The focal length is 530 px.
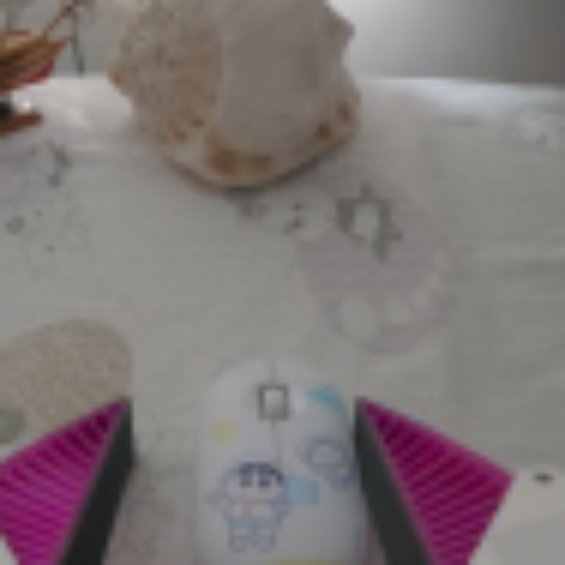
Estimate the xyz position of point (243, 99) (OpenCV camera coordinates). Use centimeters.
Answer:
(-2.3, -10.9, 30.2)

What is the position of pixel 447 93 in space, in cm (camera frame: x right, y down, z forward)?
(15.6, -17.0, 44.7)

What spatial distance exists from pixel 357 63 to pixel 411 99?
294mm

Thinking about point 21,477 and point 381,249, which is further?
point 381,249

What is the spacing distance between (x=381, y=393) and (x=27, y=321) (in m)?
0.173

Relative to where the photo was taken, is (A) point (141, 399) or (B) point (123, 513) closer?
(B) point (123, 513)

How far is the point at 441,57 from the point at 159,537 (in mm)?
705

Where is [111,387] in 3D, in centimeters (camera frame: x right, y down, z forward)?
(-7.4, 4.8, 22.0)

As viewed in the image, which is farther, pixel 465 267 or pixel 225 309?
pixel 465 267

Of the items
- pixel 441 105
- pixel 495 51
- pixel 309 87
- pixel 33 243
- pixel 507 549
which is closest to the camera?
pixel 507 549

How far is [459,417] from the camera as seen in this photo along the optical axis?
0.219 metres

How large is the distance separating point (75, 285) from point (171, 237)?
0.203ft

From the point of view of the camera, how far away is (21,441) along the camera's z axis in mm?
194

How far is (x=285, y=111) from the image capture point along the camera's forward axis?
309 mm

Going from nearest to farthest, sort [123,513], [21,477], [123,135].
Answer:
[21,477] < [123,513] < [123,135]

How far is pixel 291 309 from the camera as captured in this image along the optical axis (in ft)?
0.854

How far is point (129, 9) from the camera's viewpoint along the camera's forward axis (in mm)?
320

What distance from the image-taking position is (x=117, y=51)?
335mm

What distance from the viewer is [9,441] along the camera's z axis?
0.193m

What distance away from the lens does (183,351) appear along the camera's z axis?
0.237 meters

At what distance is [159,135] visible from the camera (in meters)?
0.345

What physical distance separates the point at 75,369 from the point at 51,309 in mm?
41

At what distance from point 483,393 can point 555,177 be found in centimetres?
21.6
